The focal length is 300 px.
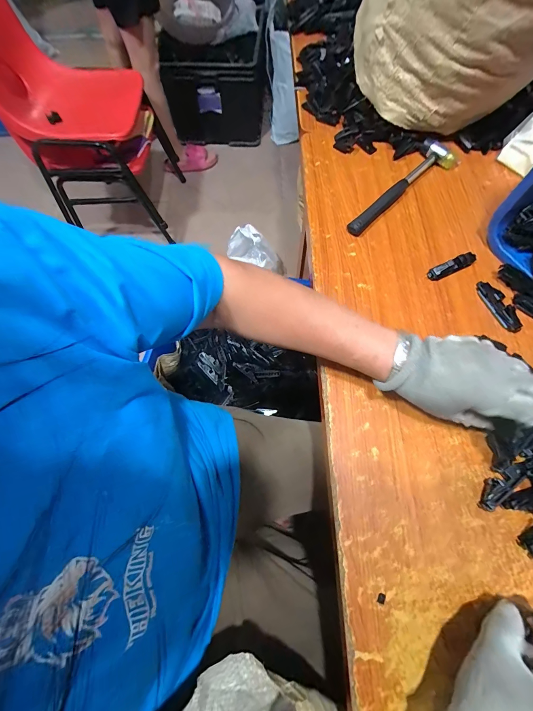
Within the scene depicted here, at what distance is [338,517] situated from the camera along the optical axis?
328 mm

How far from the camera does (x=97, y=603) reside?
0.22 metres

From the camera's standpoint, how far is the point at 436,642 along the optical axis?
29.0cm

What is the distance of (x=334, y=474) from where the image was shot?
344 mm

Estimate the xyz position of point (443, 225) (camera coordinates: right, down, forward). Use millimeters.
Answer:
(288, -211, 488)

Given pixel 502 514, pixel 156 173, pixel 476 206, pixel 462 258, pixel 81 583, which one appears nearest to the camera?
pixel 81 583

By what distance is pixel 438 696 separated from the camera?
27.0cm

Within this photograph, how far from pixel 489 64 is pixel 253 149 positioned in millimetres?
1233

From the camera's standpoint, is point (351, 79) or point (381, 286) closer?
point (381, 286)

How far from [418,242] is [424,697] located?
0.54 meters

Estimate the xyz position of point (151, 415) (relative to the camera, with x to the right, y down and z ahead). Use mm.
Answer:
(-101, 53, 265)

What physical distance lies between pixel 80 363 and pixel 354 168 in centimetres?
54.3

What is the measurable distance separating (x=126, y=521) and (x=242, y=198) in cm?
142.4

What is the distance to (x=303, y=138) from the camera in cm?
56.4

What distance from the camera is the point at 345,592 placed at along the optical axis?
30.4cm

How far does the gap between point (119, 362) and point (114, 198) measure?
1.07 meters

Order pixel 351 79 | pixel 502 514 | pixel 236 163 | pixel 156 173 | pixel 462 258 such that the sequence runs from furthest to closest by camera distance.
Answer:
pixel 236 163
pixel 156 173
pixel 351 79
pixel 462 258
pixel 502 514

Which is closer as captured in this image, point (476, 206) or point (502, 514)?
point (502, 514)

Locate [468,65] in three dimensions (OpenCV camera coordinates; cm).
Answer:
(28.2, -40.6, 42.0)

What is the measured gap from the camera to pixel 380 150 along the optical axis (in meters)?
0.54

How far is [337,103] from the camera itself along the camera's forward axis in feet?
1.87

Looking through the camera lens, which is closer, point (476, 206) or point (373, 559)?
point (373, 559)

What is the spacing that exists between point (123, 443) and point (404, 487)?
29.7 cm
